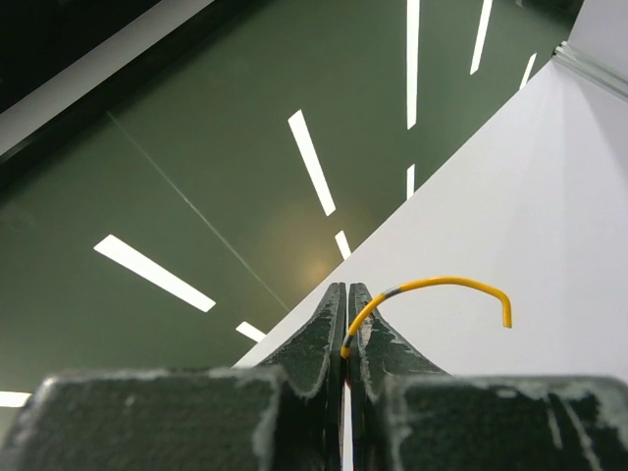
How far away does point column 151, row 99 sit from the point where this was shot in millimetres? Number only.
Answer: 1181
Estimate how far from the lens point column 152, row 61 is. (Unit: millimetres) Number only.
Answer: 1197
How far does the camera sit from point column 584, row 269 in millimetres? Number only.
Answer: 705
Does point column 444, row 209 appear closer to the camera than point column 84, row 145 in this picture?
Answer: yep
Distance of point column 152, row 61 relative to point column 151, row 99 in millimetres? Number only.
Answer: 111
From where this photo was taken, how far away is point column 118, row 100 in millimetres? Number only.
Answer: 1198
